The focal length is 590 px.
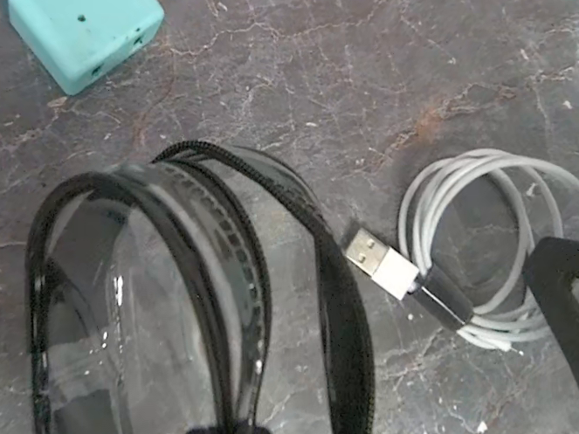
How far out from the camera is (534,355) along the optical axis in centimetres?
26.3

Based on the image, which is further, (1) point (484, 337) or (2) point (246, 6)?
(1) point (484, 337)

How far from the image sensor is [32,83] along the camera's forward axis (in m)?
0.193

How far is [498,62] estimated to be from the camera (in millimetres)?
276

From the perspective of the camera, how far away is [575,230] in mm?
280

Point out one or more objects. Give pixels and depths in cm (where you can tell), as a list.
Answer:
- teal cube adapter (82, 4): 17.6 cm
- clear pouch (145, 314)

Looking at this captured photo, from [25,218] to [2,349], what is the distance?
39 mm

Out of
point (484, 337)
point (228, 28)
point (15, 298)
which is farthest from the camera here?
point (484, 337)

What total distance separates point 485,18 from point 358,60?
7.3cm

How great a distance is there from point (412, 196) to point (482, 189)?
3.5cm

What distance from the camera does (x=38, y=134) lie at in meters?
0.192

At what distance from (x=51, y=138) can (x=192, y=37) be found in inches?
2.55

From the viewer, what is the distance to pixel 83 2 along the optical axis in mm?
176

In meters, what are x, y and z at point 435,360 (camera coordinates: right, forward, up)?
(0.054, 0.244, -0.050)

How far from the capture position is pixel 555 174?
0.918ft

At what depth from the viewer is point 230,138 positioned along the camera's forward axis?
8.65 inches

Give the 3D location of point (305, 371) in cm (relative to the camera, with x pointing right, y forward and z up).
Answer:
(0.4, 22.2, -5.0)
